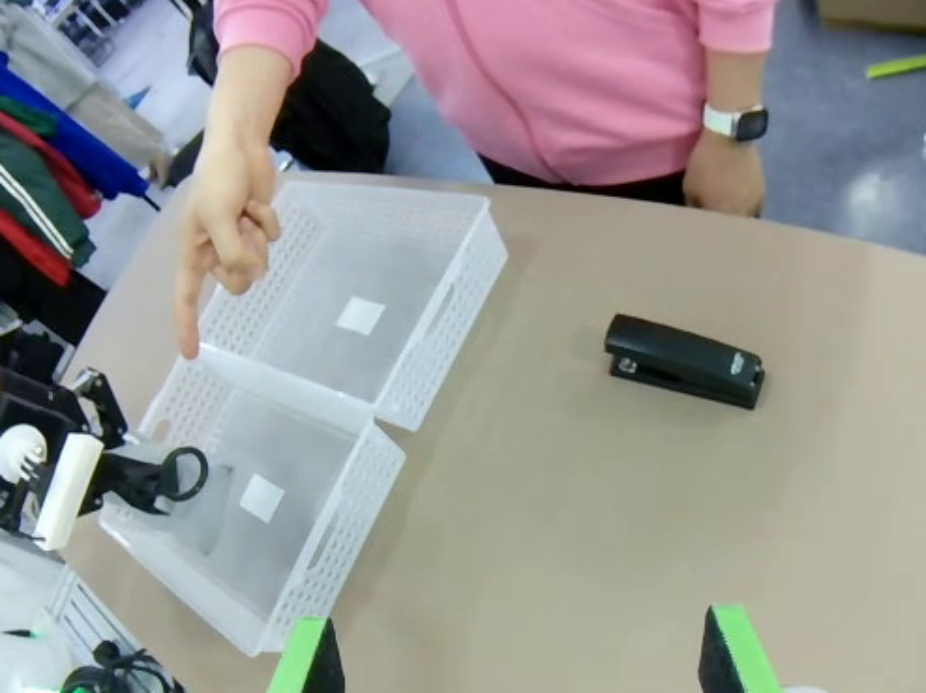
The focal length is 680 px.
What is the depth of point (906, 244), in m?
1.428
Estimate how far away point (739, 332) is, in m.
0.506
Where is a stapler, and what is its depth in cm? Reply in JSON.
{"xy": [683, 358], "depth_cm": 46.7}
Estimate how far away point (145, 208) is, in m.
2.801
